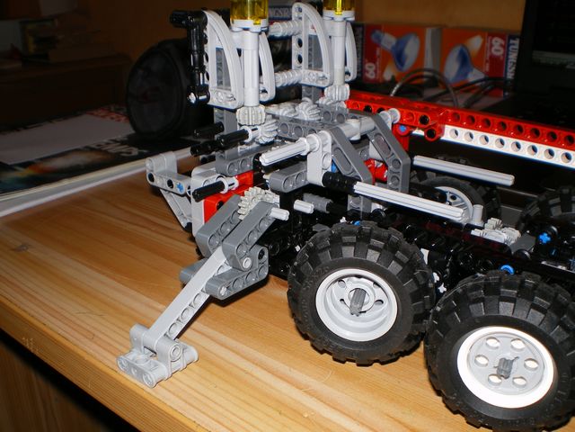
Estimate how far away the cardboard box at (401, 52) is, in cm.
79.1
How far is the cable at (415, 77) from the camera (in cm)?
65.0
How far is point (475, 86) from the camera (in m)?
0.666
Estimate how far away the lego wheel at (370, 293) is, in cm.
25.5
